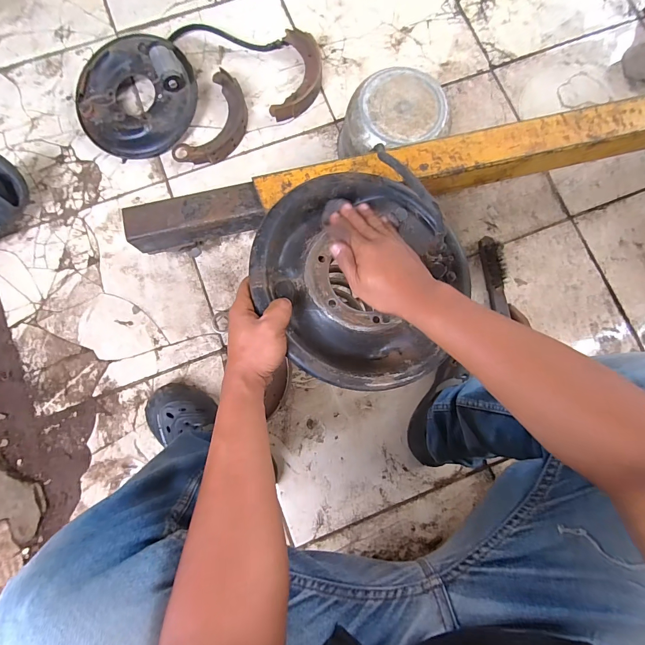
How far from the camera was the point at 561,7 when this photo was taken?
0.81 meters

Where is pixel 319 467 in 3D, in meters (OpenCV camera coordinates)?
(-0.006, 0.281, 0.670)

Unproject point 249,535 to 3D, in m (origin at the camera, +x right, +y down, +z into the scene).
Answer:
(-0.057, 0.166, 0.268)

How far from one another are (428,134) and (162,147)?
1.837 ft

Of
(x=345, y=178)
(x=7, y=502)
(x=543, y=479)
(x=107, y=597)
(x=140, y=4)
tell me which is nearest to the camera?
(x=107, y=597)

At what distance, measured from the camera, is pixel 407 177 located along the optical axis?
418mm

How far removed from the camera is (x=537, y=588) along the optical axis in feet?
0.97

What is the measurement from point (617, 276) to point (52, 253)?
121.1 centimetres

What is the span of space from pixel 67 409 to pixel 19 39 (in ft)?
2.79

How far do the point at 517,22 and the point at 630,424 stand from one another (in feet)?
3.29

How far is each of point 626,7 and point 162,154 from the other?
113.7 cm

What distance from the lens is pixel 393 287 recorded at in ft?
1.16

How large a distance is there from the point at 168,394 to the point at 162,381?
0.226ft

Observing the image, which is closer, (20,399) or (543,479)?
(543,479)

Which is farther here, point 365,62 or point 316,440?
point 365,62

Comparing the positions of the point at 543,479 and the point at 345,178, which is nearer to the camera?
the point at 543,479

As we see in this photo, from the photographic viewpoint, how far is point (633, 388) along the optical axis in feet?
0.78

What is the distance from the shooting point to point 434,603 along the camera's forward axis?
318 mm

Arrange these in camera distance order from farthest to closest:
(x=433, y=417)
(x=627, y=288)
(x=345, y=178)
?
(x=627, y=288) > (x=433, y=417) > (x=345, y=178)

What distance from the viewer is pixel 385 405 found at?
69.1cm

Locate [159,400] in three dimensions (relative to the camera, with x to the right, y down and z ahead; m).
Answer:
(-0.301, 0.144, 0.636)

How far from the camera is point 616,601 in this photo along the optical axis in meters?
0.28

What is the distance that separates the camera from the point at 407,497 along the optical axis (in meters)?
0.66
